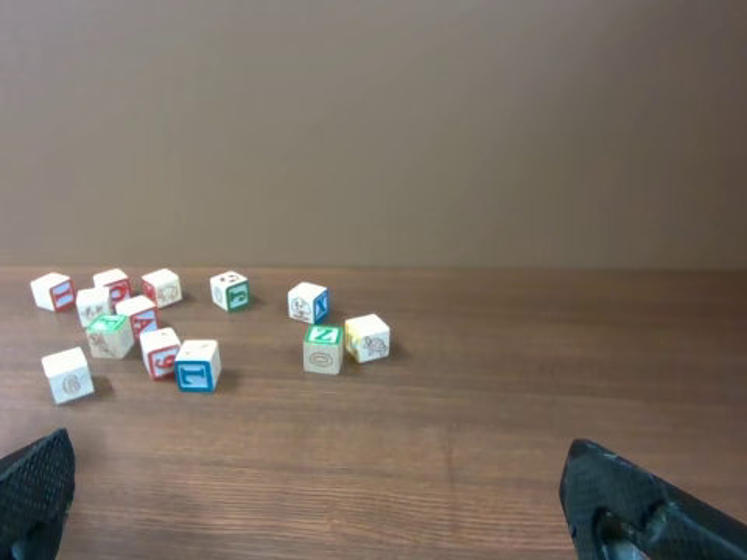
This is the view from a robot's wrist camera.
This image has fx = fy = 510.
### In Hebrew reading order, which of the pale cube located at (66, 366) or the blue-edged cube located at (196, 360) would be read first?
the blue-edged cube

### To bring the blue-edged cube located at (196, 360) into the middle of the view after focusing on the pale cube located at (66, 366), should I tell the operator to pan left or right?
right

